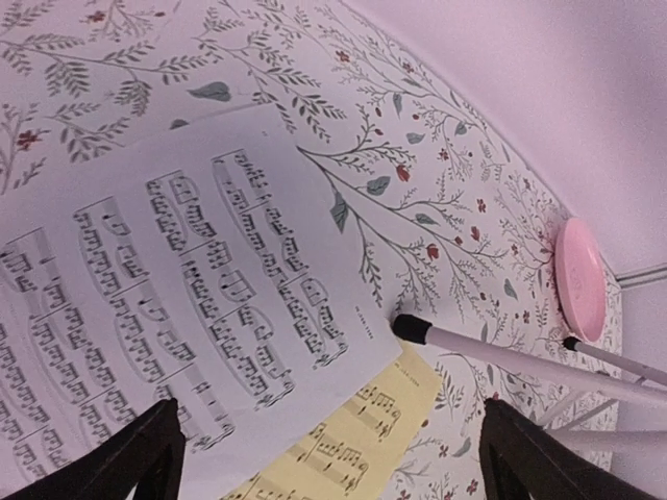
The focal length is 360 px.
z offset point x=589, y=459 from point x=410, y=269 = 14 centimetres.
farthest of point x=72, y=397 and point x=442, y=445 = Point x=442, y=445.
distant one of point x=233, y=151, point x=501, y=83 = Point x=501, y=83.
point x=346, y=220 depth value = 26 centimetres.
